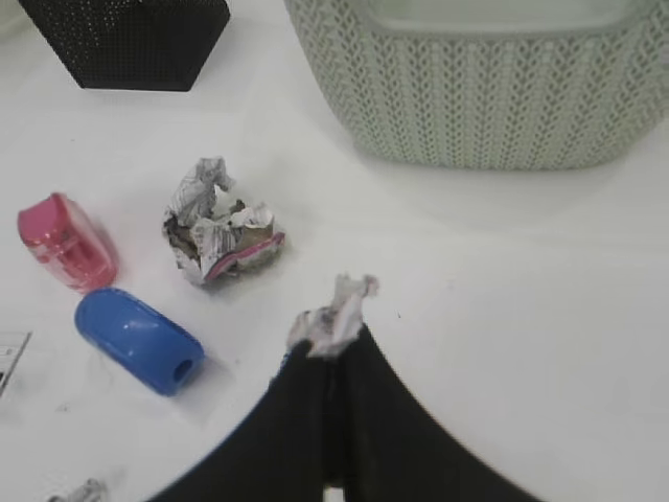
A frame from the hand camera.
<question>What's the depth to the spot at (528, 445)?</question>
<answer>It's about 15.2 centimeters away.</answer>
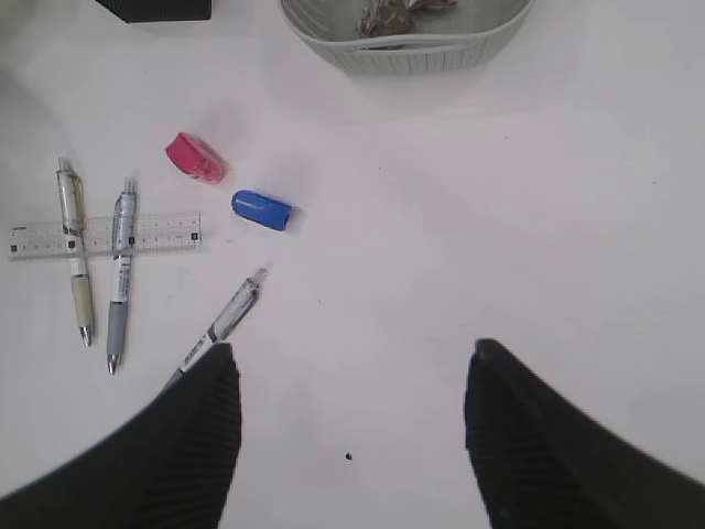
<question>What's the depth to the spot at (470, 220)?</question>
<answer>It's about 38.1 centimeters away.</answer>
